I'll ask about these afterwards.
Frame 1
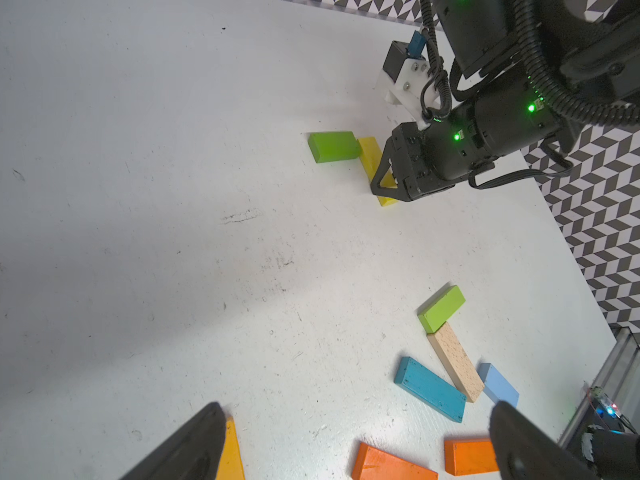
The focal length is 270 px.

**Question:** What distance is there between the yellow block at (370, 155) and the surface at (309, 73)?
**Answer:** ~142 millimeters.

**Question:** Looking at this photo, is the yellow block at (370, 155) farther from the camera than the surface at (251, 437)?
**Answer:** Yes.

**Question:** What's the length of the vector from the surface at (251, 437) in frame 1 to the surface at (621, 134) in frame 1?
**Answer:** ~739 millimeters.

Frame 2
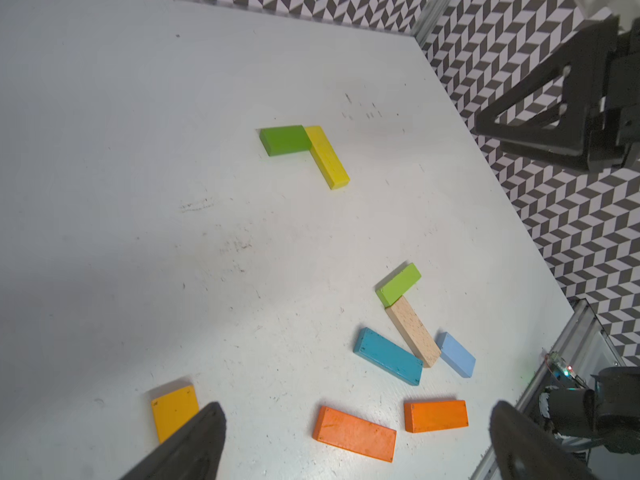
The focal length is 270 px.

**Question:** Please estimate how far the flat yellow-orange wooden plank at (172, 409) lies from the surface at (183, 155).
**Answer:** ~240 millimeters.

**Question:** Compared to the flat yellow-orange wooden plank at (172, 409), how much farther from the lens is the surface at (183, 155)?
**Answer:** ~103 millimeters.

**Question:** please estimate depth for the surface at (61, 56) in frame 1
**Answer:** ~271 millimeters.

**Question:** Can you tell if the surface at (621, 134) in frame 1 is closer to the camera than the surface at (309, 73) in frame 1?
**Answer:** No.

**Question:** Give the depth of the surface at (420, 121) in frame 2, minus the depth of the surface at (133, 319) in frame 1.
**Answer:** 338 millimeters.

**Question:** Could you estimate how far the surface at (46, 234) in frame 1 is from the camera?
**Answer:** ~219 millimeters.

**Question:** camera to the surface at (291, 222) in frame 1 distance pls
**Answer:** ~297 millimeters.

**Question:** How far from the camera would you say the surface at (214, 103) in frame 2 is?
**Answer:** ~369 millimeters.

